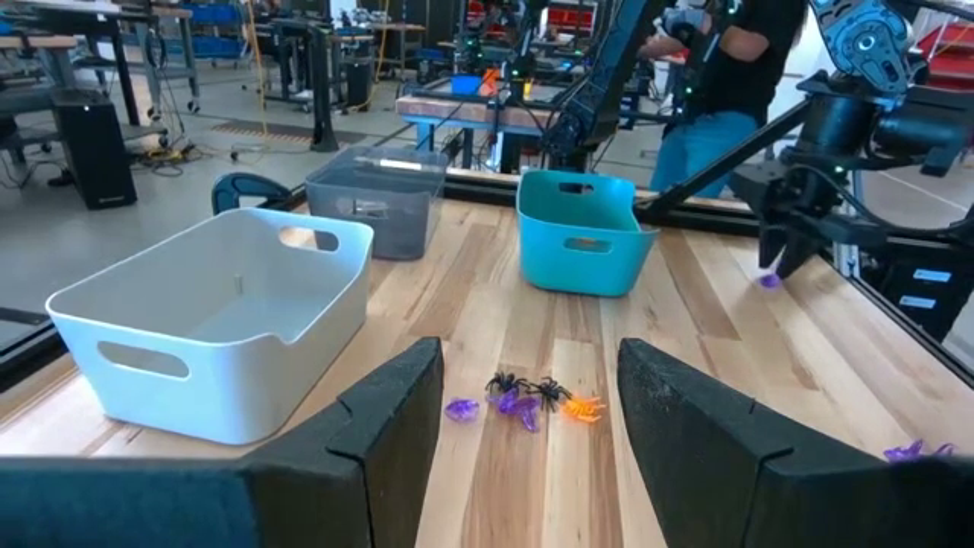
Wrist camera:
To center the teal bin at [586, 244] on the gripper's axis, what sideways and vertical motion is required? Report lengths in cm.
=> 8.8 cm right, then 8.7 cm down
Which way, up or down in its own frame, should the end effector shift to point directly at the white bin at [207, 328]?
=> down
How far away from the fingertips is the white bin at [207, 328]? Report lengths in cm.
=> 38.4 cm
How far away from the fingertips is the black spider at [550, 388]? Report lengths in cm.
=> 27.4 cm
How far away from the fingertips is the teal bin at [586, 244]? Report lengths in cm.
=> 41.9 cm
